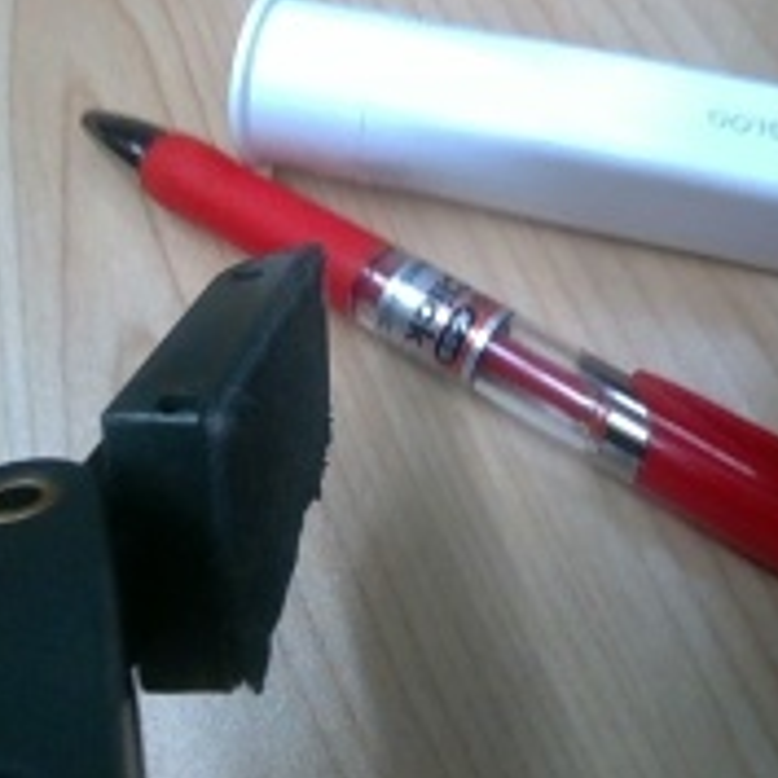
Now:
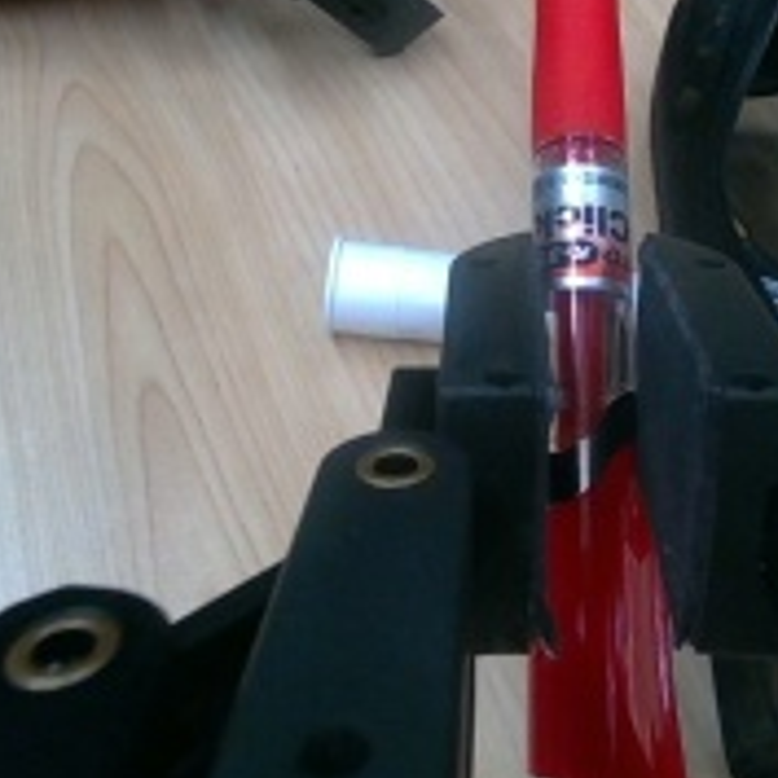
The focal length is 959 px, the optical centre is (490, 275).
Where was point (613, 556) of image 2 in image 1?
moved
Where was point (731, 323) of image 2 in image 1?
on the gripper
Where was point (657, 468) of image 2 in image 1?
on the gripper
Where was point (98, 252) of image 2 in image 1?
[53, 106]
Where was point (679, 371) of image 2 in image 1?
on the gripper
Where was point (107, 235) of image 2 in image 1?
[70, 78]
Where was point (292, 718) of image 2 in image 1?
on the gripper
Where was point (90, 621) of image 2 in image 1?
on the gripper
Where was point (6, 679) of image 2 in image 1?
on the gripper
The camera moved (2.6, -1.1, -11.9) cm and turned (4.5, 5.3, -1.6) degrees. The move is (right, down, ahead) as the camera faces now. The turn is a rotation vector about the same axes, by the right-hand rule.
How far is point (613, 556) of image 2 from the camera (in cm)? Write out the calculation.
In image 1: it moved, so can't triangulate
Depth ~ 9.8 cm
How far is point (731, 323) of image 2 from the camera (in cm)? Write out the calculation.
In image 1: it moves with the camera, so can't triangulate
Depth ~ 8.8 cm
